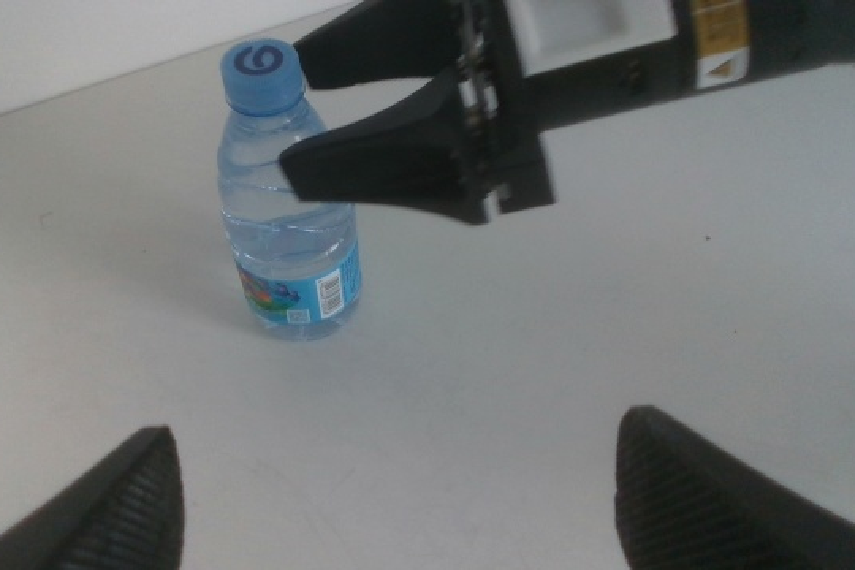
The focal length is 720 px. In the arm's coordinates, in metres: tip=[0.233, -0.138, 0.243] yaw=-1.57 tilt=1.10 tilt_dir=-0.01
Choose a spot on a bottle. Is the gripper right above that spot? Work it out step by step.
Bottle: at (293, 239)
Where the gripper would land: below the image
Gap right in the image ≈ -0.044 m
Gap up in the image ≈ 0.173 m
Image right, in the arm's axes = (cos(yaw), sin(yaw)) = (cos(-1.57), sin(-1.57)) = (0.001, -1.000)
Image up, in the arm's axes = (-sin(yaw), cos(yaw)) = (1.000, 0.001)
Move = gap right · image right + gap up · image up = -0.044 · (0.001, -1.000) + 0.173 · (1.000, 0.001) = (0.173, 0.044) m
New position = tip + move = (0.233, -0.138) + (0.173, 0.044) = (0.406, -0.094) m
Length of the move = √(0.173² + 0.044²) = 0.179 m
Lined up (within 0.02 m)? 0.179 ≥ 0.02, so no
